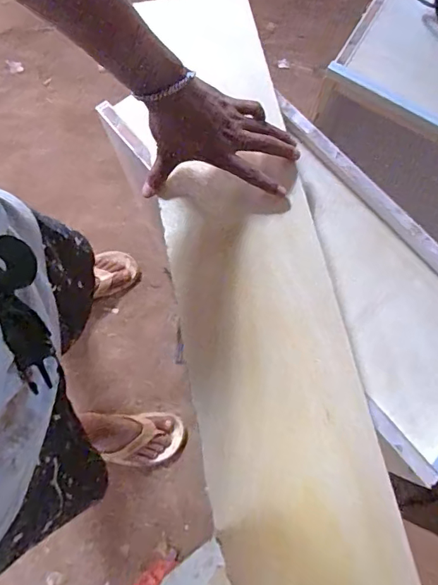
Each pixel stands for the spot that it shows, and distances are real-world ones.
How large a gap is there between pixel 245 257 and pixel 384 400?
0.230 metres

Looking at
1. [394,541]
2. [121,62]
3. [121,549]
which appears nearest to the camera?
[121,62]

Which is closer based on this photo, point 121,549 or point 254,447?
point 254,447

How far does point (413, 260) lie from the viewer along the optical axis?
56.8cm

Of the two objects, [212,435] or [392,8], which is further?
[392,8]

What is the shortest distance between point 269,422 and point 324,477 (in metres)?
0.071

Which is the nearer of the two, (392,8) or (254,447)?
(254,447)

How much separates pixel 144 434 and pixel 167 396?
10.9 centimetres

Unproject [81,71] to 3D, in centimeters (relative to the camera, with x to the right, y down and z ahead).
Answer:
(-46.8, -76.3, 158.6)

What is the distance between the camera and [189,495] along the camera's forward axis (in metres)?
1.301

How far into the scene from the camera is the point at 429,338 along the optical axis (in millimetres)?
571

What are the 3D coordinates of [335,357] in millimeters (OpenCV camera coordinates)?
(123, 62, 522)

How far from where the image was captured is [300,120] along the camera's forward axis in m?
0.593

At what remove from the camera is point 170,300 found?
141.9cm

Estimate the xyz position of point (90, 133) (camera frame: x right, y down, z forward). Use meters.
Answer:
(-0.409, -0.520, 1.525)

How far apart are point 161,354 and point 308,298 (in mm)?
903

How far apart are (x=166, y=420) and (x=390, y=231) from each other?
2.966 ft

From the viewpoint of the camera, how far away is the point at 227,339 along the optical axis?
545mm

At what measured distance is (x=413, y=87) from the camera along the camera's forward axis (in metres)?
0.684

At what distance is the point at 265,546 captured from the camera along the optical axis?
0.505 m

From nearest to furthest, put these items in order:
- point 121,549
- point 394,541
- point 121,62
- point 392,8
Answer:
1. point 121,62
2. point 394,541
3. point 392,8
4. point 121,549

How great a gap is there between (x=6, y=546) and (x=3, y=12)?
6.072ft

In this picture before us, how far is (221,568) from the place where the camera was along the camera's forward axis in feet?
1.574
